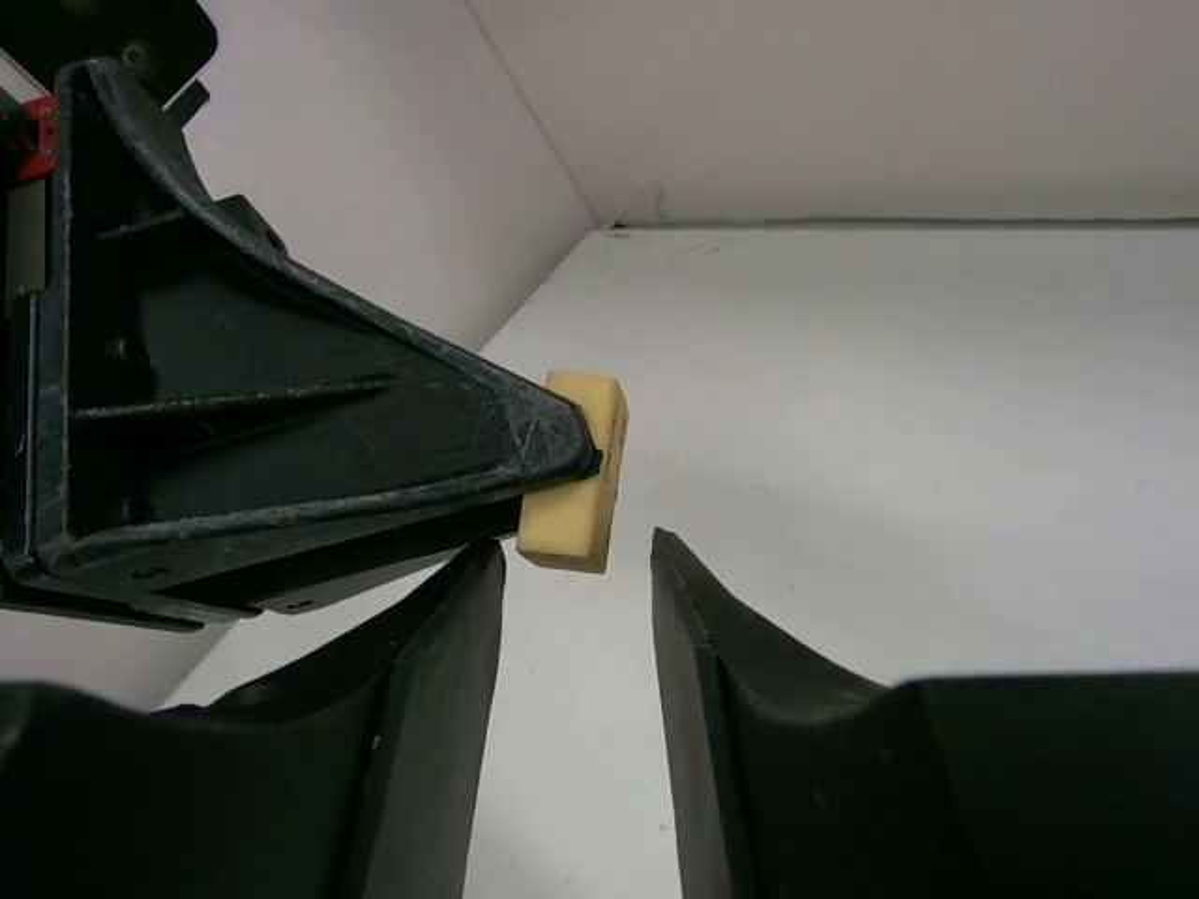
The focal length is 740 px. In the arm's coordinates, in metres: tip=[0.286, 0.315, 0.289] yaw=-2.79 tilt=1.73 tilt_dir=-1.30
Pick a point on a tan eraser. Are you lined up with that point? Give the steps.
Tan eraser: pixel (564, 532)
Spot straight below the gripper: (577, 550)
Gap right in the image ≈ 0.008 m
Gap up in the image ≈ -0.016 m (measured in the arm's xy plane; from this camera angle, the point appears above the landing spot)
Image right, in the arm's axes = (cos(yaw), sin(yaw)) = (cos(-2.79), sin(-2.79)) = (-0.939, -0.344)
Image up, in the arm's axes = (-sin(yaw), cos(yaw)) = (0.344, -0.939)
Move = gap right × image right + gap up × image up = 0.008 × (-0.939, -0.344) + (-0.016) × (0.344, -0.939) = (-0.013, 0.012) m
Goal = tip + move = (0.286, 0.315) + (-0.013, 0.012) = (0.273, 0.327) m
Length of the move = √((-0.013)² + 0.012²) = 0.018 m
Lined up (within 0.02 m)? 0.018 < 0.02, so yes
